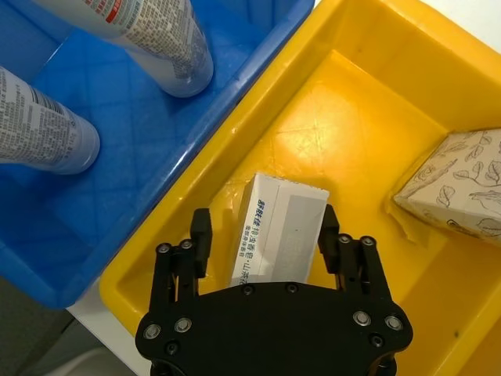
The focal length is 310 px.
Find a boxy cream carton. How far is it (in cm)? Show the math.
Location: (286, 234)
Opposite edges: (242, 229), (315, 246)
Apparent span = √((315 − 242)² + (246 − 229)²) = 75 px
True span ≈ 3.1 cm
Depth = focal length × true span / apparent span = 310 × 3.1 / 75 = 12.8 cm
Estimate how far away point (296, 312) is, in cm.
10.5
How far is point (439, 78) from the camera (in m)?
0.189
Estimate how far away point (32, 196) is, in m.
0.243
